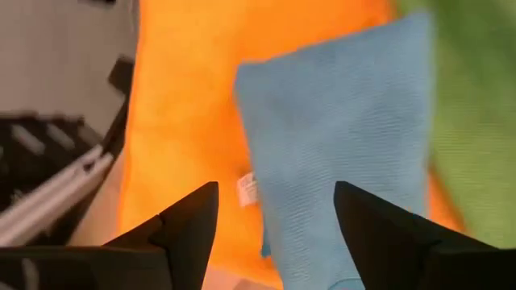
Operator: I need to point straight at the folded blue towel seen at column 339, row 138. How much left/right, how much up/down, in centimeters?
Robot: right: 3.6 / up: 0.9
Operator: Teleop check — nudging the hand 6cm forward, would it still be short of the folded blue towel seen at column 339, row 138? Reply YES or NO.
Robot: NO
